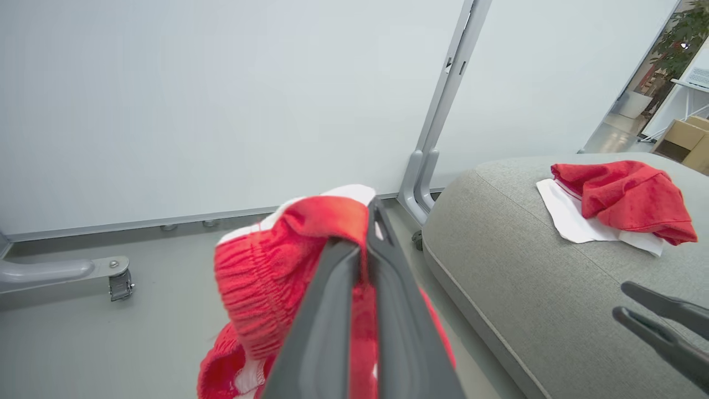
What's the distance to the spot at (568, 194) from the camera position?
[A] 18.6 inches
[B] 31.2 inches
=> A
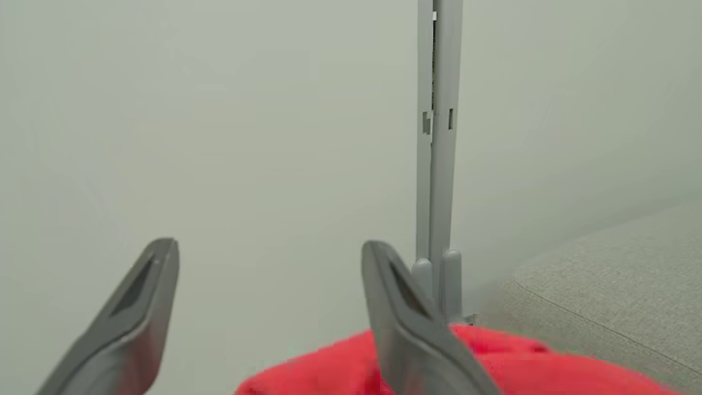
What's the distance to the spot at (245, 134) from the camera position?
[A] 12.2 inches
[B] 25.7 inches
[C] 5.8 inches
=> B
